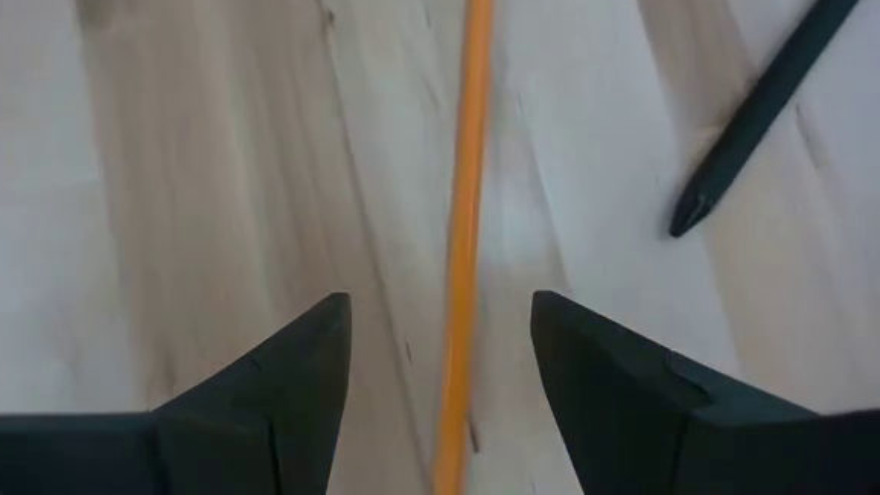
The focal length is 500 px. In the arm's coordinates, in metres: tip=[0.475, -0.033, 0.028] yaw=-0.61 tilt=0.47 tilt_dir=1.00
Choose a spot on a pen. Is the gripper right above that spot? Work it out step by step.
Pen: at (778, 76)
Spot straight below the gripper: (433, 300)
Error right in the image ≈ 0.104 m
Error up in the image ≈ 0.066 m
Image right, in the arm's axes = (cos(yaw), sin(yaw)) = (cos(-0.61), sin(-0.61)) = (0.820, -0.573)
Image up, in the arm's axes = (-sin(yaw), cos(yaw)) = (0.573, 0.820)
Move = error right · image right + error up · image up = 0.104 · (0.820, -0.573) + 0.066 · (0.573, 0.820) = (0.123, -0.005) m
New position = tip + move = (0.475, -0.033) + (0.123, -0.005) = (0.598, -0.038) m
Length of the move = √(0.123² + (-0.005)²) = 0.123 m
Lined up (within 0.02 m)? 0.123 ≥ 0.02, so no
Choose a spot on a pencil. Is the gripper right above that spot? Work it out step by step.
Pencil: at (465, 221)
Spot straight below the gripper: (433, 300)
Error right in the image ≈ 0.009 m
Error up in the image ≈ 0.024 m
Image right, in the arm's axes = (cos(yaw), sin(yaw)) = (cos(-0.61), sin(-0.61)) = (0.820, -0.573)
Image up, in the arm's axes = (-sin(yaw), cos(yaw)) = (0.573, 0.820)
Move = error right · image right + error up · image up = 0.009 · (0.820, -0.573) + 0.024 · (0.573, 0.820) = (0.021, 0.015) m
New position = tip + move = (0.475, -0.033) + (0.021, 0.015) = (0.496, -0.018) m
Length of the move = √(0.021² + 0.015²) = 0.026 m
Lined up (within 0.02 m)? 0.026 ≥ 0.02, so no
